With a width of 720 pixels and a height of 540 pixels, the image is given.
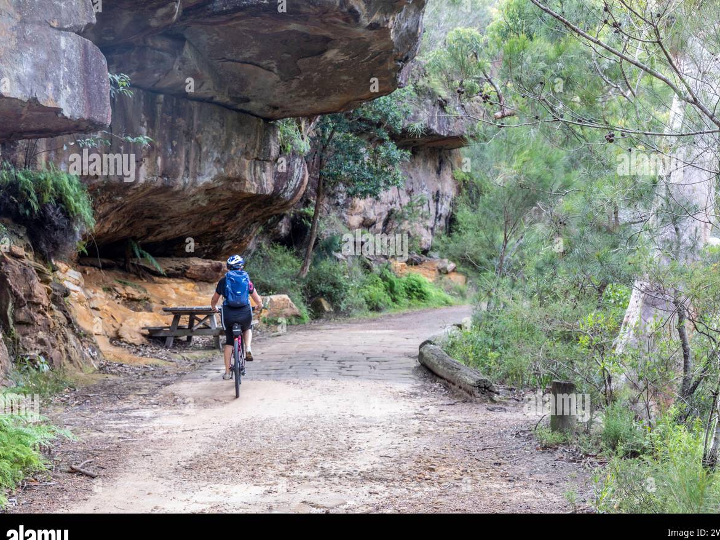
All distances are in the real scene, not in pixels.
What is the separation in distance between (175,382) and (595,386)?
622 centimetres

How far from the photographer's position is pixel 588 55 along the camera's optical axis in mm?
7767

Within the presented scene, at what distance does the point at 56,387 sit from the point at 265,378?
291cm

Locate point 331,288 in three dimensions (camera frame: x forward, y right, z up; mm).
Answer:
(21835, -930, -607)

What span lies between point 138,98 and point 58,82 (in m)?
5.85

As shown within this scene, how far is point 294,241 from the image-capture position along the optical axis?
23.6 meters

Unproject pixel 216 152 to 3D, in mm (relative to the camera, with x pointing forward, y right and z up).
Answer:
(14416, -3038, 2498)

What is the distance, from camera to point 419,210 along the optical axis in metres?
29.8

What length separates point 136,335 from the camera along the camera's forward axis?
44.6 ft

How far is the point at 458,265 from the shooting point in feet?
98.7

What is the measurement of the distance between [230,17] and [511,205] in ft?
19.6

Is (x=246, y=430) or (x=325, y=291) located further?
(x=325, y=291)

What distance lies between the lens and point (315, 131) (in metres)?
20.3

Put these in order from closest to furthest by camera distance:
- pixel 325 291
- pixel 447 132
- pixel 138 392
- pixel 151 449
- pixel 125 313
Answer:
pixel 151 449 → pixel 138 392 → pixel 125 313 → pixel 325 291 → pixel 447 132

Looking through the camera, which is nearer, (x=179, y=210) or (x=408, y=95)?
(x=179, y=210)

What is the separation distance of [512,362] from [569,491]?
5.02 m

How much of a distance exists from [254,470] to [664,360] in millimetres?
3798

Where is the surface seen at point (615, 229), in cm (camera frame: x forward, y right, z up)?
(871, 333, 52)

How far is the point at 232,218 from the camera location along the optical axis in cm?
1745

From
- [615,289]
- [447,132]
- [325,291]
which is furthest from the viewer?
[447,132]

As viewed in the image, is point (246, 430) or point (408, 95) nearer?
point (246, 430)

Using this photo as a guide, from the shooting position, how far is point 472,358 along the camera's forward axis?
10921mm

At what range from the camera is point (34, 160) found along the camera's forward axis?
11.1 meters
